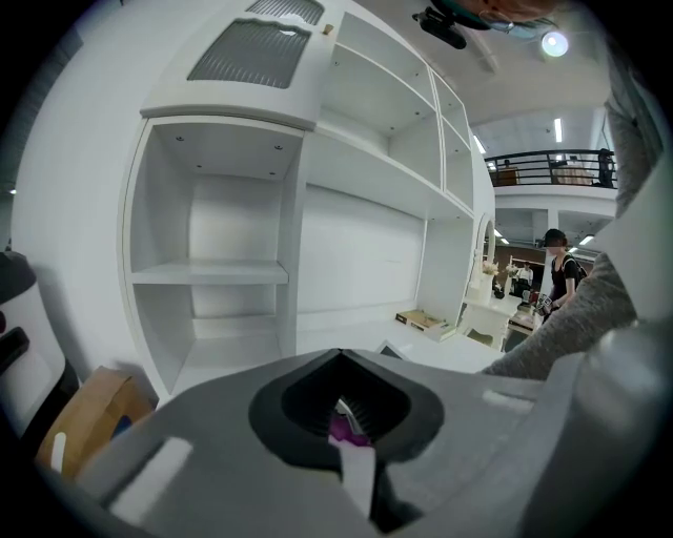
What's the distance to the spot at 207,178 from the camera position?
32.1 centimeters
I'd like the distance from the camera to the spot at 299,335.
49.6 centimeters
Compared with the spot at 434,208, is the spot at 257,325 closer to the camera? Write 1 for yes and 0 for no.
1
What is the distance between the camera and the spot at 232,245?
39.3 centimeters
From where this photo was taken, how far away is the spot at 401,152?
51.0 centimeters
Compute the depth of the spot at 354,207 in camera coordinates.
55.5 centimeters
